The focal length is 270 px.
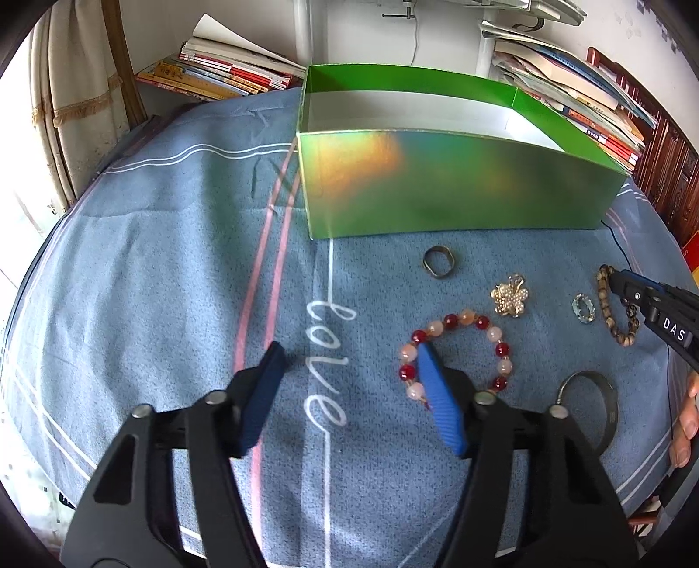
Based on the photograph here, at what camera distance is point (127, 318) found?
0.136 meters

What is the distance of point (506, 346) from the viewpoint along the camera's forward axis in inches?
4.89

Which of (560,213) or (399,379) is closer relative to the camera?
(399,379)

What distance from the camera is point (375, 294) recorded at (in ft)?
0.487

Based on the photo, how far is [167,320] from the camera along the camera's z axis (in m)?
0.137

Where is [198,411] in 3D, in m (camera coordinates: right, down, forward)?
(-0.045, 0.040, 0.064)

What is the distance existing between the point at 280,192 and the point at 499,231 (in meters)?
0.173

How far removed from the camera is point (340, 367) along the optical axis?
125 millimetres

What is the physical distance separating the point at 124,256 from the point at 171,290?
0.079m

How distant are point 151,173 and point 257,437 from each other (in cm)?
32.3

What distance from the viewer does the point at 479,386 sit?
0.116 metres

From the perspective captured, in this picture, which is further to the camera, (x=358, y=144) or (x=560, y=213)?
(x=560, y=213)

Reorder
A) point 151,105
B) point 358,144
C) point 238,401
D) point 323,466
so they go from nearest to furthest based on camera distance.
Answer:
point 238,401 → point 323,466 → point 358,144 → point 151,105

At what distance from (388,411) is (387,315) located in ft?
0.166

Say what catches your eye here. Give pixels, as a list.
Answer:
- red bead bracelet (454, 354)

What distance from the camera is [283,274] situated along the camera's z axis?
0.516 ft

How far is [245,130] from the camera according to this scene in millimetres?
282

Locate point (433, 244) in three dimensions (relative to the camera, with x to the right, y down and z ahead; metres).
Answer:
(0.055, -0.022, 0.169)
